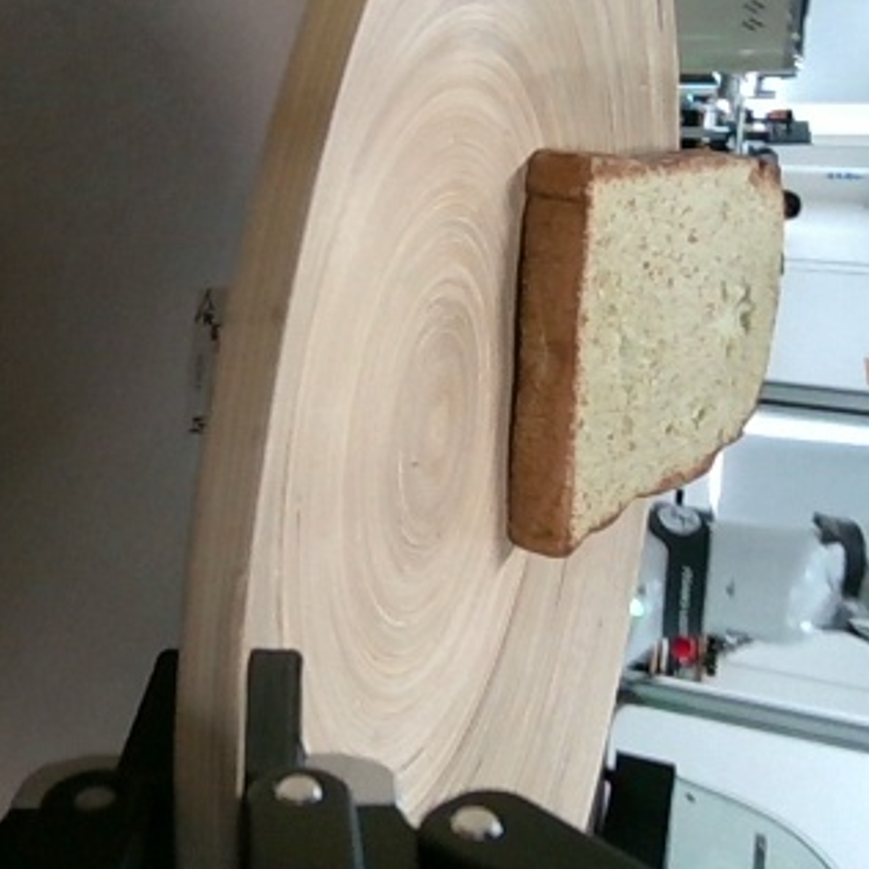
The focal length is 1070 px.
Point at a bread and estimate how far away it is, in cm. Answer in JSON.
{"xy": [650, 257], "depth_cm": 30.5}
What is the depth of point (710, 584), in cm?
96.8
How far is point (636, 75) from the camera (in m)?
0.313
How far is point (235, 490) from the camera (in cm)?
12.3
